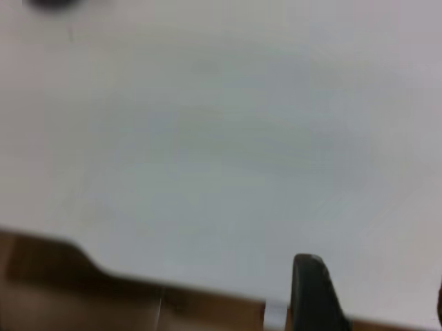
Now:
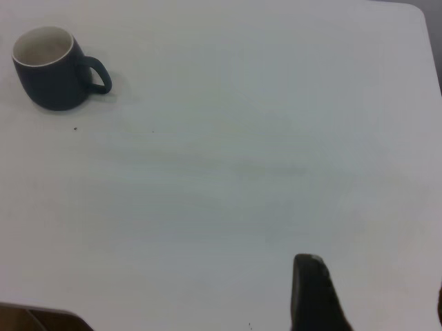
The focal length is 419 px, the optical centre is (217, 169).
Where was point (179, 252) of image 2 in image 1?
[178, 190]
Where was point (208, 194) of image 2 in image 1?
[211, 130]
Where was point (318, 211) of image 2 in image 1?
[327, 154]
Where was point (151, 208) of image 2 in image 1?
[150, 142]
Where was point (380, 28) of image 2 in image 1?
out of view
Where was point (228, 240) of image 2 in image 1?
[230, 180]
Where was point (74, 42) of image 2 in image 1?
out of view
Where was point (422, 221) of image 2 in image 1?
[435, 170]
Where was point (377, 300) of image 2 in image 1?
[379, 249]
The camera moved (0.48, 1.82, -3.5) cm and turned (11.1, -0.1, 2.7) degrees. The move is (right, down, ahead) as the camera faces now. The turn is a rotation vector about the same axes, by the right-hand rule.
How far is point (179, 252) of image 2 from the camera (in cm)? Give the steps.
Match in image 1: (178, 190)
Lens distortion: small
Without the rotation = (178, 190) rotated by (-11.1, 0.1, -2.7) degrees = (181, 275)
Shift in y = 275 − 252 = 23 px
Pixels from centre = 275 − 169 = 106 px
Depth = (focal length × move down − pixels from centre × move ahead) / shift = (419 × 1.82 − 106 × (-3.5)) / 23 = (762.58 − (-371)) / 23 = 1133.58 / 23 = 49.3 cm
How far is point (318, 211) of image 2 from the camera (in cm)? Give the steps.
Match in image 1: (327, 154)
Lens distortion: small
Without the rotation = (327, 154) rotated by (-11.1, 0.1, -2.7) degrees = (330, 230)
Shift in y = 230 − 211 = 19 px
Pixels from centre = 230 − 169 = 61 px
Depth = (focal length × move down − pixels from centre × move ahead) / shift = (419 × 1.82 − 61 × (-3.5)) / 19 = (762.58 − (-213.5)) / 19 = 976.08 / 19 = 51.4 cm
